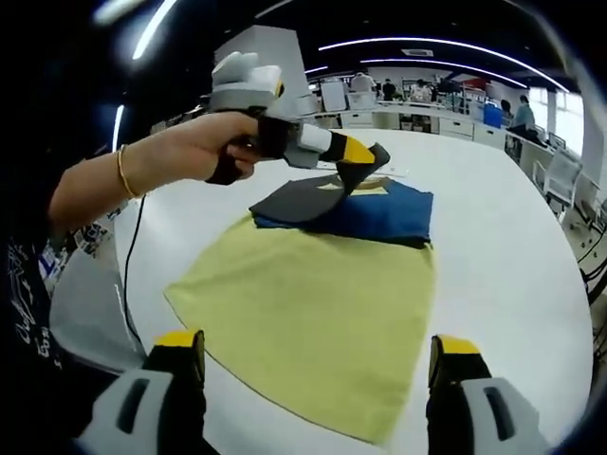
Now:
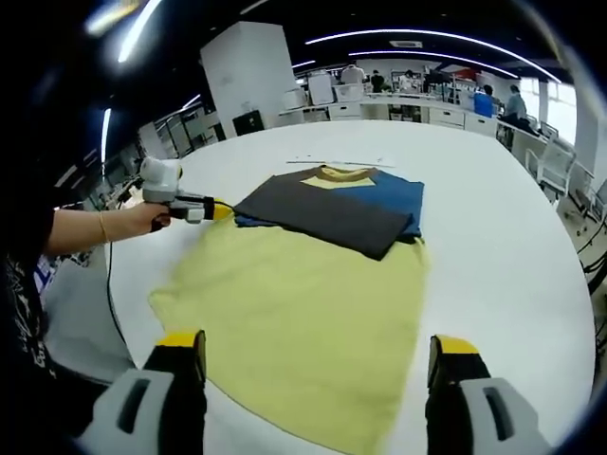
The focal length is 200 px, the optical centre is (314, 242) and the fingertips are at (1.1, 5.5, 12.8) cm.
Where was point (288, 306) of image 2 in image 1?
[305, 300]
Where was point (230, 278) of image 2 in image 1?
[249, 274]
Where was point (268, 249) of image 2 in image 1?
[285, 248]
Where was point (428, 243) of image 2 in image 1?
[435, 249]
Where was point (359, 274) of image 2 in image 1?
[372, 273]
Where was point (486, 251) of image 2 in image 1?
[489, 258]
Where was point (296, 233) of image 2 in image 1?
[311, 235]
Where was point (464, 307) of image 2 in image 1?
[467, 308]
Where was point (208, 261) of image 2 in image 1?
[225, 258]
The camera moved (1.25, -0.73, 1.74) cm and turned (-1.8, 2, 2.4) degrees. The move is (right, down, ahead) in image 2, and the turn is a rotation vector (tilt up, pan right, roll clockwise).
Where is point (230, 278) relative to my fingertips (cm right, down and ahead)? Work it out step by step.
Match in image 1: (249, 274)
Lens distortion: too large to triangulate
Depth ≈ 24.0 cm
Right of the camera ≈ -10.7 cm
Down from the camera ≈ 4.6 cm
From the fingertips = (right, down, depth) - fingertips = (-10.7, 4.6, 24.0) - (1.1, 5.5, 12.8) = (-11.8, -0.9, 11.2) cm
Between the fingers? no
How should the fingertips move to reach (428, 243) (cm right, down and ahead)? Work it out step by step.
Match in image 1: (435, 249)
Lens distortion: too large to triangulate
Depth ≈ 22.1 cm
Right of the camera ≈ 14.2 cm
Down from the camera ≈ 0.1 cm
From the fingertips = (right, down, depth) - fingertips = (14.2, 0.1, 22.1) - (1.1, 5.5, 12.8) = (13.1, -5.4, 9.3) cm
Between the fingers? no
